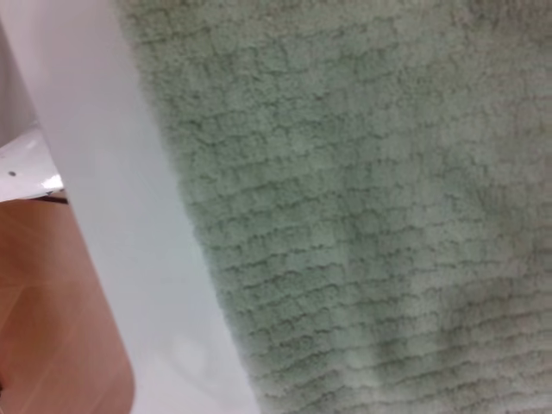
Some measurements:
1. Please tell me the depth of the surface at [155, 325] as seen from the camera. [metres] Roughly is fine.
0.22 m
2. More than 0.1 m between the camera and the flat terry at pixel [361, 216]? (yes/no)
yes
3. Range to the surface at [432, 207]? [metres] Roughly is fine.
0.18 m
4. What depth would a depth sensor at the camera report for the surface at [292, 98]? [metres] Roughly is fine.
0.16 m
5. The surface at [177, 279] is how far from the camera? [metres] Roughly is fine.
0.20 m
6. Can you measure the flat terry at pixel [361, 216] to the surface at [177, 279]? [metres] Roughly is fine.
0.08 m
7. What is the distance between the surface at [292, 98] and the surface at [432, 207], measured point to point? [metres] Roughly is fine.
0.06 m
